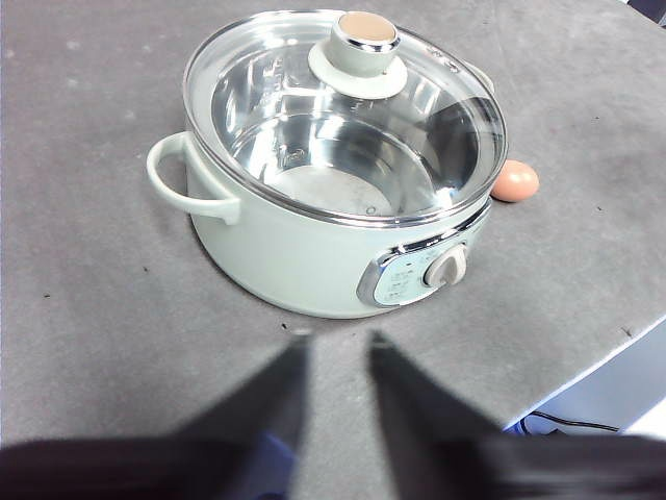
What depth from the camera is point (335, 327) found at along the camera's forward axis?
393 millimetres

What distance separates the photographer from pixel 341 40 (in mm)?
303

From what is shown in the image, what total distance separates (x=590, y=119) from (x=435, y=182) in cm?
35.6

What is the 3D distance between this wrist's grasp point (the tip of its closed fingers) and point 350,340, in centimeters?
26.0

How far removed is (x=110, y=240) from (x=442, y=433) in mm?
391

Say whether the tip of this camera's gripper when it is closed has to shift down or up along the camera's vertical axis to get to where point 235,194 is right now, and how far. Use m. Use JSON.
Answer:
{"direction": "up", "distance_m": 0.062}

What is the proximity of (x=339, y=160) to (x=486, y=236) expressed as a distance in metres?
0.17

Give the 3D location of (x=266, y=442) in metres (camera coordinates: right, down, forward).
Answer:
(-0.013, 0.035, 0.086)

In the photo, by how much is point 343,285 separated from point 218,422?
25.0 cm

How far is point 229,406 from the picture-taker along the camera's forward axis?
0.09 metres

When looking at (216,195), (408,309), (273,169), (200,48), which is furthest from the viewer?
(273,169)

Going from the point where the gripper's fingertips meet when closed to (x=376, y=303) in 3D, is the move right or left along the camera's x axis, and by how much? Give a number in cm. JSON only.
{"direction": "right", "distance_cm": 2.6}

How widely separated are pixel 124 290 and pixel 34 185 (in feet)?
0.46

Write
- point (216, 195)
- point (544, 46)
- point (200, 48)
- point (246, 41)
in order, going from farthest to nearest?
point (544, 46), point (246, 41), point (200, 48), point (216, 195)

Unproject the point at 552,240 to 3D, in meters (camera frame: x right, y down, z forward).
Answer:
(0.222, -0.011, 0.498)

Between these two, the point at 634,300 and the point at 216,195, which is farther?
the point at 634,300

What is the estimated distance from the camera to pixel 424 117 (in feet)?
1.36

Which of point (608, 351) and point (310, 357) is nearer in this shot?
point (310, 357)

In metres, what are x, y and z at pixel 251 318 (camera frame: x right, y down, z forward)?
(-0.073, 0.055, 0.384)

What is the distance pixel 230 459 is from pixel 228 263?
0.30 meters

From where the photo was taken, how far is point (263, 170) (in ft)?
1.45

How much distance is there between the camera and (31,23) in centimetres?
55.6

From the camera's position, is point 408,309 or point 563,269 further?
point 563,269

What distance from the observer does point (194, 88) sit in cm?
32.9

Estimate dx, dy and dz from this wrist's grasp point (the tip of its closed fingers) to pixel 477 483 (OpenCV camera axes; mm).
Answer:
(17, 2, -73)

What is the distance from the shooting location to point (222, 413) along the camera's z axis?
0.285ft

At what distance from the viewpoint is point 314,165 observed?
1.567 feet
